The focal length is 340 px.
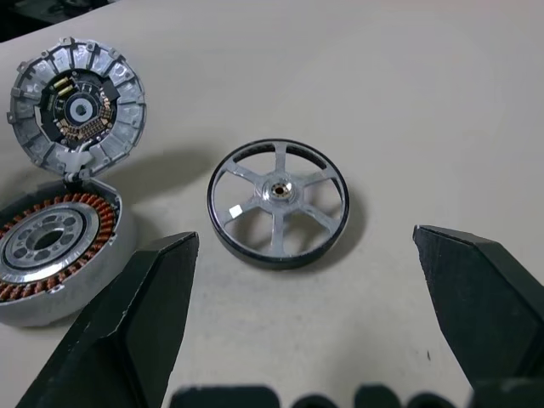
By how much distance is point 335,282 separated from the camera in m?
0.184

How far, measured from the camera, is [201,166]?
0.254 metres

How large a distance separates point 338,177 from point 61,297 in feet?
0.549

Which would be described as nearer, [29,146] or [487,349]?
[487,349]

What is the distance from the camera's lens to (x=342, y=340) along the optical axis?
16.3cm

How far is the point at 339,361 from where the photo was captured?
0.157 meters

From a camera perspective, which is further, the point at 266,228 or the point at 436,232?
the point at 266,228

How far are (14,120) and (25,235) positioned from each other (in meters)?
0.081

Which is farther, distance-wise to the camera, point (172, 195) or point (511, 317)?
point (172, 195)

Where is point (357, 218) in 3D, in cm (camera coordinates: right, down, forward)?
(5.5, 0.9, 20.9)

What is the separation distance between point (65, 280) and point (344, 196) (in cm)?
15.9

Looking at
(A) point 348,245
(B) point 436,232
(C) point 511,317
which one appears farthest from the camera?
(A) point 348,245

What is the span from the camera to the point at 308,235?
20.4 cm

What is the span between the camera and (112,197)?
0.211 metres

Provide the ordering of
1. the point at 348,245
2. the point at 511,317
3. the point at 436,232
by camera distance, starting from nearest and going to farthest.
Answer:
1. the point at 511,317
2. the point at 436,232
3. the point at 348,245

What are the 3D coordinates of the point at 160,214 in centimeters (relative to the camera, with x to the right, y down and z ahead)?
(-7.3, 0.7, 22.9)

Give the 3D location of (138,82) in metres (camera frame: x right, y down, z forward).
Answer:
(-0.085, -0.080, 0.220)

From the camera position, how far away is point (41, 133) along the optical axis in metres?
0.221

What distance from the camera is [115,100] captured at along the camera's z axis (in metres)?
0.220

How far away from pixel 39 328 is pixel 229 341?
0.106 m

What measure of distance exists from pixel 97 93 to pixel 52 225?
0.294ft

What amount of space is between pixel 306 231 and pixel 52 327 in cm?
15.2

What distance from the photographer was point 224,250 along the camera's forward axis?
0.205m
